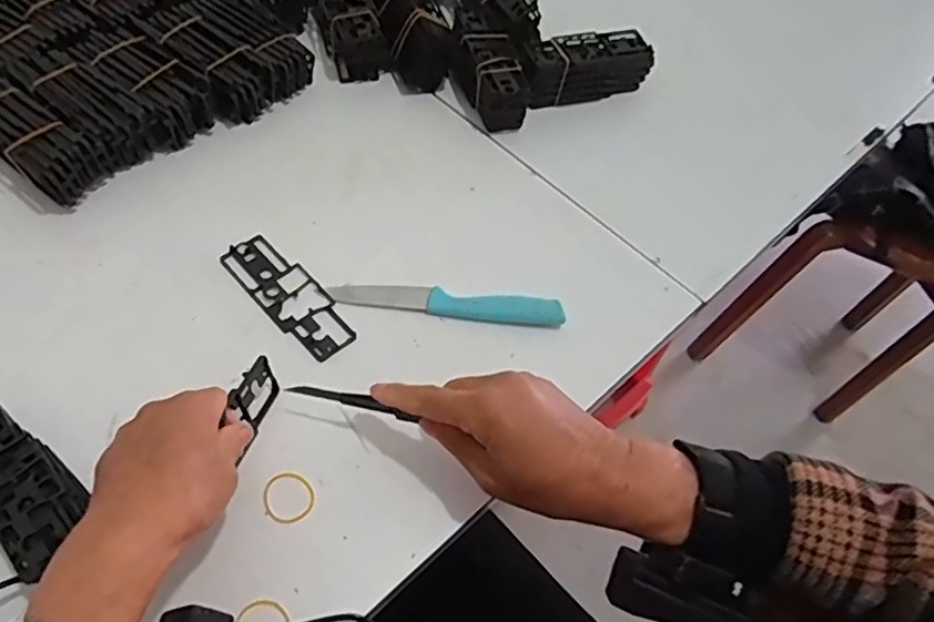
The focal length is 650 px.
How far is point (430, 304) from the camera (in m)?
0.483
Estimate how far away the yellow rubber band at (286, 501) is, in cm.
40.4
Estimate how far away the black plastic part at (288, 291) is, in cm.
48.3
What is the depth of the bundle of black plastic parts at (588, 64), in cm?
62.0
